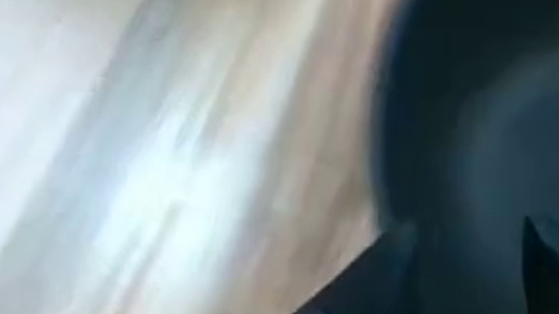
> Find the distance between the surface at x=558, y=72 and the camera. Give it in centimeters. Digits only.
18.3
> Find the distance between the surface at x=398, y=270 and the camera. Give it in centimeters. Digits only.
8.1
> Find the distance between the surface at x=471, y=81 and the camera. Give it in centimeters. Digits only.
17.7
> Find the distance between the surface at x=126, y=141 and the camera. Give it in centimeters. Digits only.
19.8
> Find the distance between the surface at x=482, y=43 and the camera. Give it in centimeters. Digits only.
17.2
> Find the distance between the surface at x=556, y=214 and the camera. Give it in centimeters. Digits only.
18.0
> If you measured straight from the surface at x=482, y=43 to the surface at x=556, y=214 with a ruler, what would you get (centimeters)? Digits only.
5.8
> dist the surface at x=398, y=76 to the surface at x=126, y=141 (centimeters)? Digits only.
9.1
